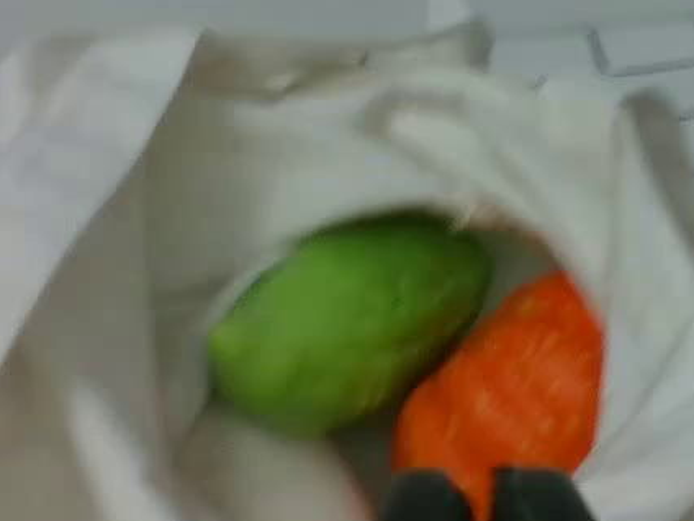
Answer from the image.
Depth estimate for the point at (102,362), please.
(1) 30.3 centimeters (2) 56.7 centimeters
1
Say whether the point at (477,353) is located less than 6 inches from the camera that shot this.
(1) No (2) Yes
1
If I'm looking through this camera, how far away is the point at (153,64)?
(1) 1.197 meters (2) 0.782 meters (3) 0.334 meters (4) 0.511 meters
3
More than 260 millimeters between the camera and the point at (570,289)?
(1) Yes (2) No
1
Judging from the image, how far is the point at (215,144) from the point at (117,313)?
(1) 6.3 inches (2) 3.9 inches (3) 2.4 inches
3
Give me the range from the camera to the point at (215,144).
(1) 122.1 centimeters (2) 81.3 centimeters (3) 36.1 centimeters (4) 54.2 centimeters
3
